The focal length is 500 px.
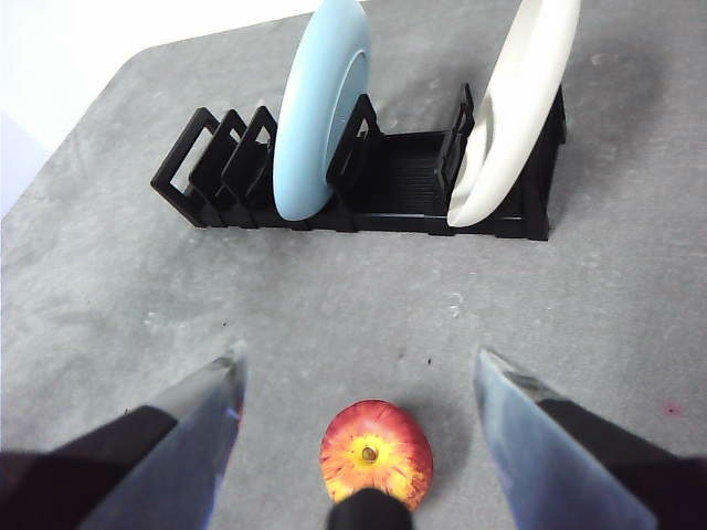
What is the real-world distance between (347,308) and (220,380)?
334 millimetres

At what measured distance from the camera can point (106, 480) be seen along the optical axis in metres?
0.069

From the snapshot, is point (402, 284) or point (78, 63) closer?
point (402, 284)

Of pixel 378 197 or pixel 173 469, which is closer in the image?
pixel 173 469

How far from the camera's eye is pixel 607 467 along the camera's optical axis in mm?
77

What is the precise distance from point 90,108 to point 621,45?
862 millimetres

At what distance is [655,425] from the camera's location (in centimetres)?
30.4

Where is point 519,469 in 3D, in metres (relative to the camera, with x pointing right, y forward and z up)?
(0.033, 0.104, -0.043)

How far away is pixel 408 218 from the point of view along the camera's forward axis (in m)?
0.444

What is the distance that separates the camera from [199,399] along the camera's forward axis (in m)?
0.098

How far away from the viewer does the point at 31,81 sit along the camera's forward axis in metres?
0.929

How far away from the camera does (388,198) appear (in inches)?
19.21

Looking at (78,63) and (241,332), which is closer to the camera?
(241,332)

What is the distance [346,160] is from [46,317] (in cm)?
43.1

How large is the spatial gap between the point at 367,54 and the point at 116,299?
39.0 cm

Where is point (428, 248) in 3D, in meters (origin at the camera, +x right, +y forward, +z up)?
(0.059, 0.443, 0.013)

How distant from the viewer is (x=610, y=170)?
16.20 inches
